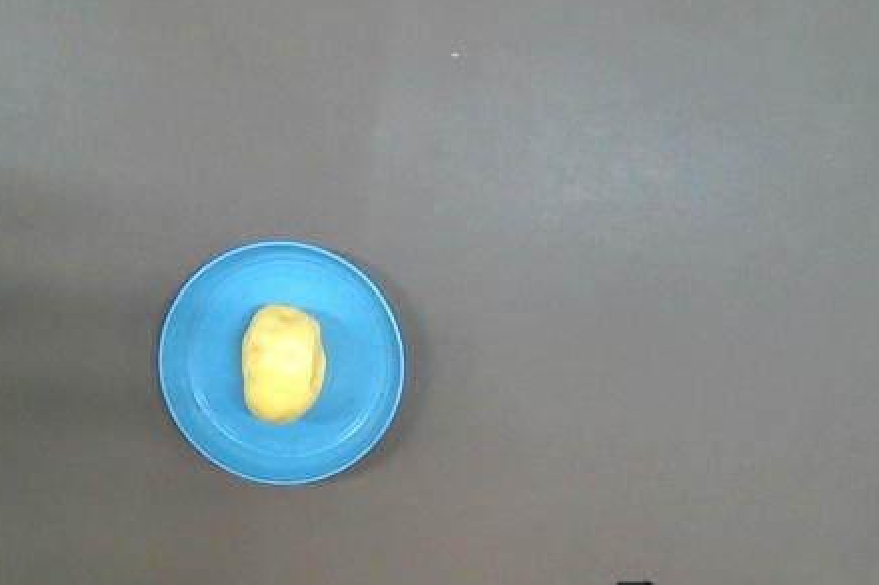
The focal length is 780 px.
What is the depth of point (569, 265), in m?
0.64
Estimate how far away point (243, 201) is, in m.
0.63
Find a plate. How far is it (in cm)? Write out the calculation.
Position in the image: (203, 365)
Edge pixels: (159, 363), (403, 363)
Apparent span = 403 − 159 = 244 px
Real span ≈ 19.8 cm
Depth = focal length × real span ÷ apparent span = 780 × 19.8 ÷ 244 = 63.3 cm
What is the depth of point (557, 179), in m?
0.63
